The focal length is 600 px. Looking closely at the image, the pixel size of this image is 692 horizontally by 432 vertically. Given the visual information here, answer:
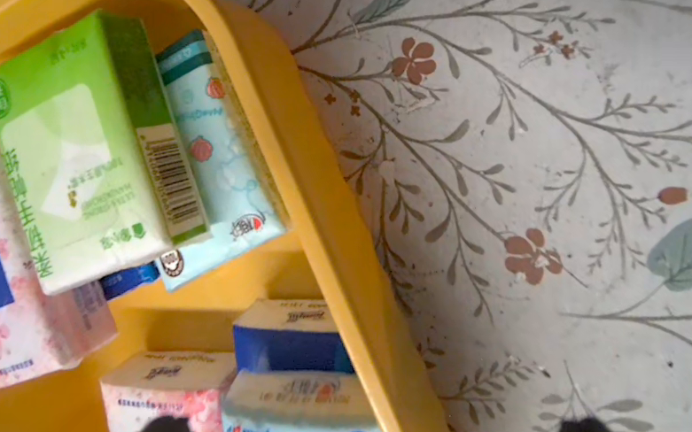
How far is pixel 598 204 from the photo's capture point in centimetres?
20.4

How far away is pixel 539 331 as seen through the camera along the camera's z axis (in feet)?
0.727

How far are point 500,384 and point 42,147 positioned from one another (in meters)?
0.177

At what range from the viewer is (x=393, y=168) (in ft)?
0.742

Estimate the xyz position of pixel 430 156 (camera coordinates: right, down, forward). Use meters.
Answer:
(0.032, -0.022, 0.220)

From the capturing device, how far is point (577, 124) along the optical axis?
0.656ft

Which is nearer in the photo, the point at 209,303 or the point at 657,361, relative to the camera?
the point at 657,361

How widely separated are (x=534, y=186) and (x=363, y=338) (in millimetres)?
85

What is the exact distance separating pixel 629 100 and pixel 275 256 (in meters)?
0.144

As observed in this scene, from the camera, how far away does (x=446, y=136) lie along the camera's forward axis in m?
0.217

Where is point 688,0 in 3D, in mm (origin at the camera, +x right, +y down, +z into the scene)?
(111, -65, 179)

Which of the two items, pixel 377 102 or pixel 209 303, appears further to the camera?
pixel 209 303

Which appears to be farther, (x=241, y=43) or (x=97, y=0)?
(x=97, y=0)

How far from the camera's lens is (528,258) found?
0.216m

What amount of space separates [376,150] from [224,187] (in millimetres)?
57

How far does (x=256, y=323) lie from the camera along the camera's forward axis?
0.227 m

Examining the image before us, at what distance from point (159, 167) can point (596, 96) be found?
0.147 m

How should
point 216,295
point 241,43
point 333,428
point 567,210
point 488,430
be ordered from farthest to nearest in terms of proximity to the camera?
point 216,295 > point 488,430 > point 567,210 > point 333,428 > point 241,43

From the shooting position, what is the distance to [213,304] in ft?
0.857

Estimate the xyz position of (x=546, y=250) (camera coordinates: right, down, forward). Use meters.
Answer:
(0.072, 0.010, 0.214)

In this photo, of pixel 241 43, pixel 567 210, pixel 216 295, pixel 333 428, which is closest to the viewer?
pixel 241 43

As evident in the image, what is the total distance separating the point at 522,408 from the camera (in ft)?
0.755

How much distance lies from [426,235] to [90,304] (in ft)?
0.408
